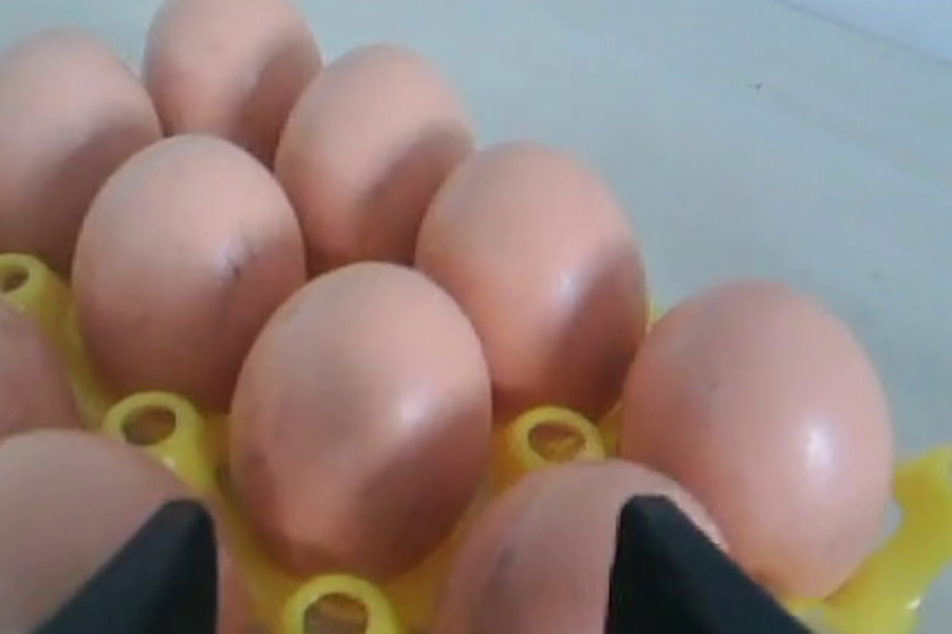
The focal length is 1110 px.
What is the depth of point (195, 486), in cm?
17.5
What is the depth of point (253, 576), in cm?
17.1
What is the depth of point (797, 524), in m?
0.165
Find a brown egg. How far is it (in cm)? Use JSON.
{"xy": [754, 400], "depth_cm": 16.5}
